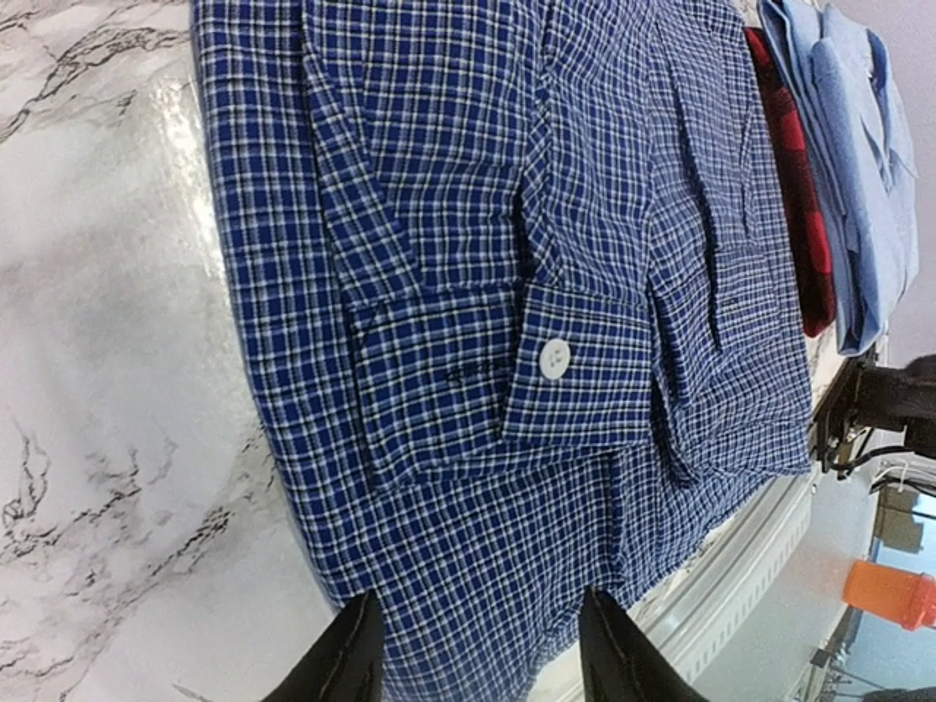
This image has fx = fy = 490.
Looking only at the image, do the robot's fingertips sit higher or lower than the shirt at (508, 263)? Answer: Lower
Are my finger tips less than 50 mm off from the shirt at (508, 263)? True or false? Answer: False
